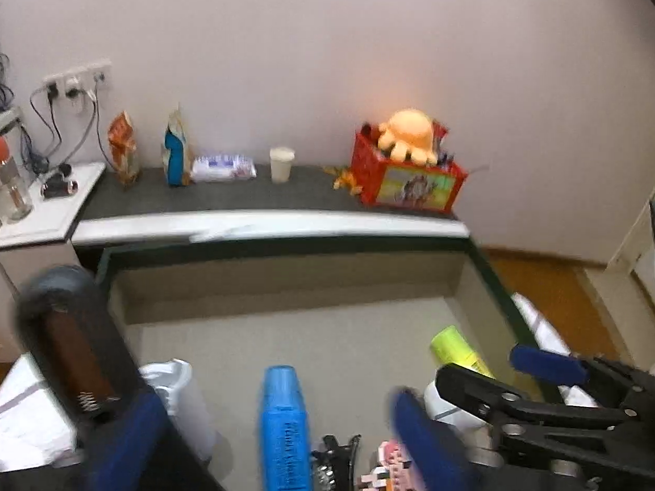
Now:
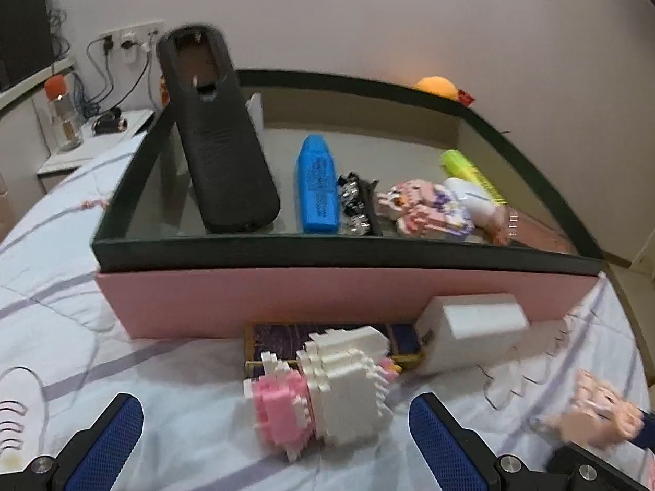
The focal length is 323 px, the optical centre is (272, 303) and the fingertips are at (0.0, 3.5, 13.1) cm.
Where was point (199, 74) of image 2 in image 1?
[95, 391]
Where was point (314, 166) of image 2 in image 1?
[283, 442]
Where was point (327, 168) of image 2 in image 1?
[298, 441]
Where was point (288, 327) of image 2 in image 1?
out of view
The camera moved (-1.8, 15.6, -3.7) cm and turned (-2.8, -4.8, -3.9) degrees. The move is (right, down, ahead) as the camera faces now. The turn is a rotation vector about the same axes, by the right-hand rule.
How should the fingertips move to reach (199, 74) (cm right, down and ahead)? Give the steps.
Match in image 1: (95, 391)
Lens distortion: too large to triangulate
Estimated depth ≈ 15.5 cm
Right of the camera ≈ -4.4 cm
Down from the camera ≈ -13.8 cm
Offset = (right, down, depth) − fingertips = (-4.4, -13.8, 15.5) − (0.0, 3.5, 13.1) = (-4.4, -17.3, 2.4) cm
If I closed now, would that point be between the fingertips? no
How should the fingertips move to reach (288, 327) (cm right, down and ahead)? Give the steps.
Match in image 1: out of view, so can't triangulate
Estimated depth ≈ 13.6 cm
Right of the camera = (x − centre x) × depth / focal length = (288 − 272) × 13.6 / 323 = 0.7 cm
Down from the camera = (y − centre y) × depth / focal length = (327 − 303) × 13.6 / 323 = 1.0 cm
Offset = (right, down, depth) − fingertips = (0.7, 1.0, 13.6) − (0.0, 3.5, 13.1) = (0.7, -2.5, 0.5) cm
If I closed now, would that point be between the fingertips? no
